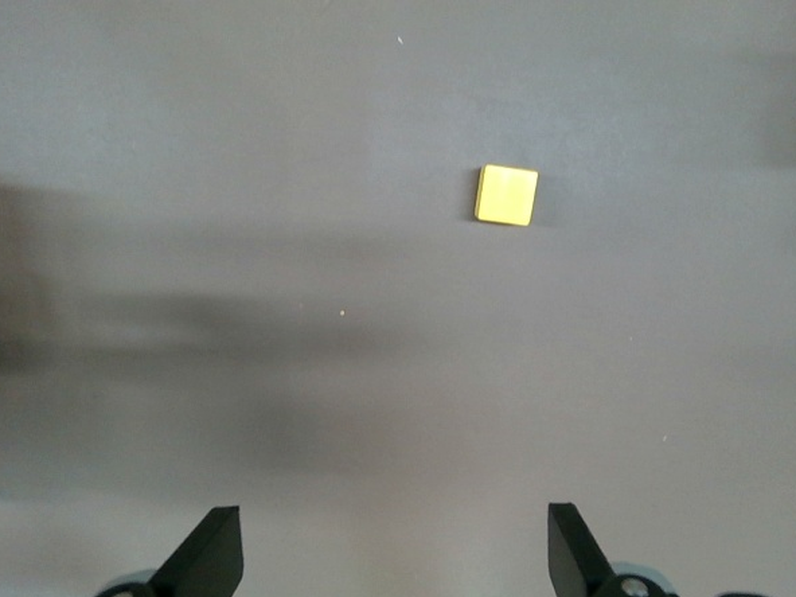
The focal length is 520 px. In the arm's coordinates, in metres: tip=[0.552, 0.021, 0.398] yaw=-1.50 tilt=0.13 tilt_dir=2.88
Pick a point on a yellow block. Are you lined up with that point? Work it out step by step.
Yellow block: at (504, 194)
Going straight down, the gripper lands at: (431, 289)
Error right in the image ≈ 0.070 m
Error up in the image ≈ 0.097 m
Image right, in the arm's axes = (cos(yaw), sin(yaw)) = (cos(-1.50), sin(-1.50)) = (0.071, -0.997)
Image up, in the arm's axes = (-sin(yaw), cos(yaw)) = (0.997, 0.071)
Move = error right × image right + error up × image up = 0.070 × (0.071, -0.997) + 0.097 × (0.997, 0.071) = (0.102, -0.063) m
Target = tip + move = (0.552, 0.021) + (0.102, -0.063) = (0.654, -0.042) m
Distance to move = √(0.102² + (-0.063)²) = 0.120 m
Lined up (within 0.02 m)? 0.120 ≥ 0.02, so no
